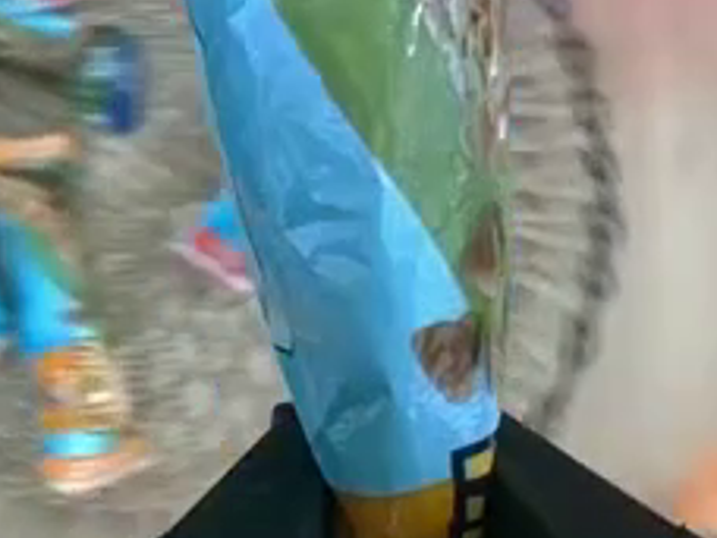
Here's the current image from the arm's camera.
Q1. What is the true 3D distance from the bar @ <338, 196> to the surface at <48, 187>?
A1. ~0.311 m

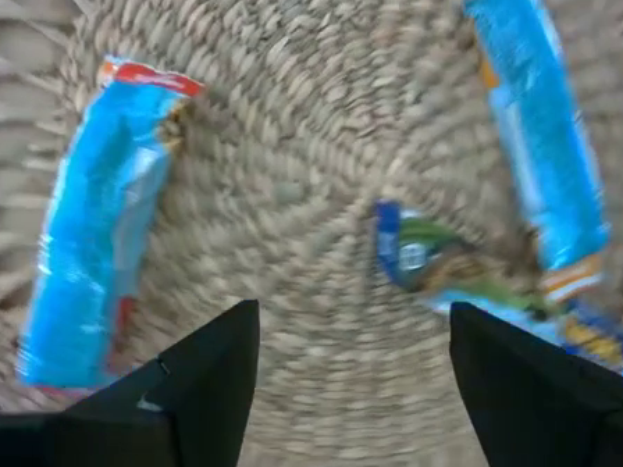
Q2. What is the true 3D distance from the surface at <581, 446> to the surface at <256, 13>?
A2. ~0.175 m

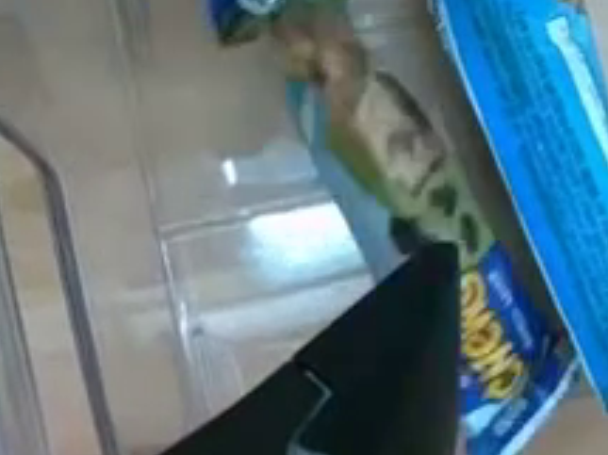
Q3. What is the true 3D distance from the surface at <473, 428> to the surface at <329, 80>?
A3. ~0.085 m

